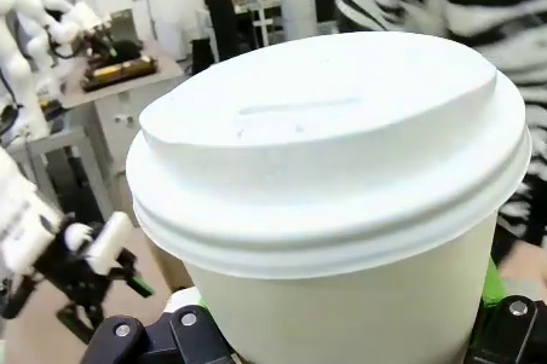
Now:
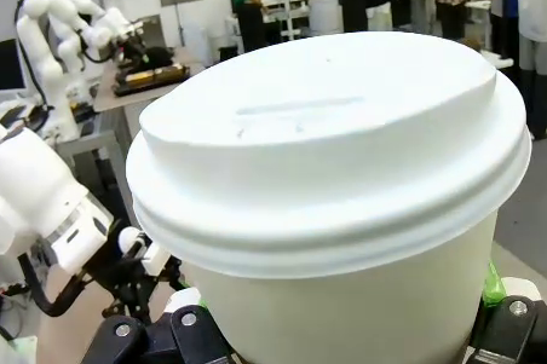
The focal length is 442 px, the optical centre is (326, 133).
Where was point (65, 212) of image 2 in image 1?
[12, 210]
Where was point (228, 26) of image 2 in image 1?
[200, 17]
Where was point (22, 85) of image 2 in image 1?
out of view
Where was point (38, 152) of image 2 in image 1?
out of view
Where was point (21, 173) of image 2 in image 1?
out of view
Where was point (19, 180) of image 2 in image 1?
out of view
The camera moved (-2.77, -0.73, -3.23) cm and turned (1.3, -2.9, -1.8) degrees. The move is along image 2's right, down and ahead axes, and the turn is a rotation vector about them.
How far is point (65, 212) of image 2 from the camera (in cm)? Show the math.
Match in image 1: (12, 210)
Lens distortion: too large to triangulate
Depth by eye ≈ 45.2 cm
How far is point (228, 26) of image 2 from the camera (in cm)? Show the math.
Match in image 1: (200, 17)
Lens distortion: too large to triangulate
Depth by eye ≈ 629.9 cm
